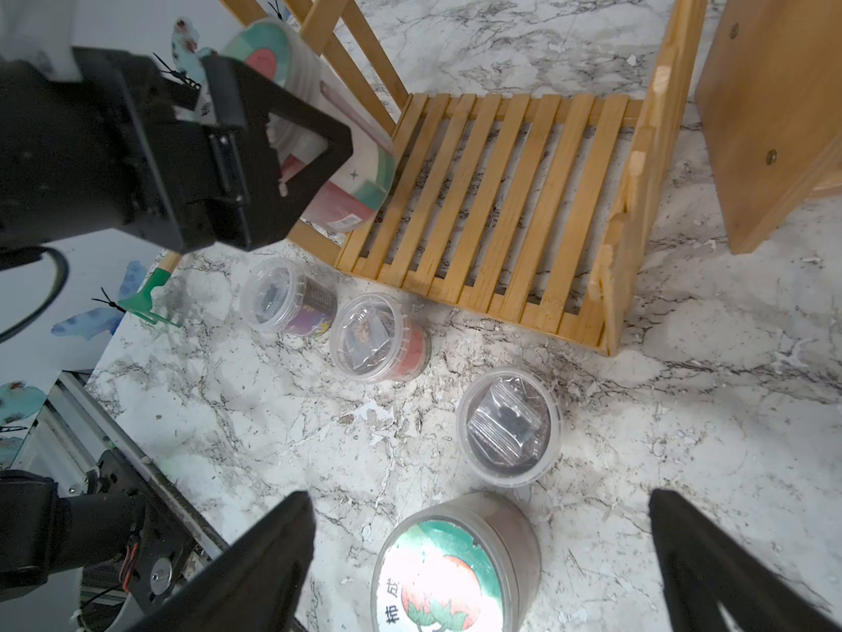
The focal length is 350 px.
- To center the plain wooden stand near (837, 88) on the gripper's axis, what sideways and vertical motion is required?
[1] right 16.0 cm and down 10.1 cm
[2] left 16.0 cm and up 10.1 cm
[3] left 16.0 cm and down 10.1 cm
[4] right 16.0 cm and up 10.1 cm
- 4
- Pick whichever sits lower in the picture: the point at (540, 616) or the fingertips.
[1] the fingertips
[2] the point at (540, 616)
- 2
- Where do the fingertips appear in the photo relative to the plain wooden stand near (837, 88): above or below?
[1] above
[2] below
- 2
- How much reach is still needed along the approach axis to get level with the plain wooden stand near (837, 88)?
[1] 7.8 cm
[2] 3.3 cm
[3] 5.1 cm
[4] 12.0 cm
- 4
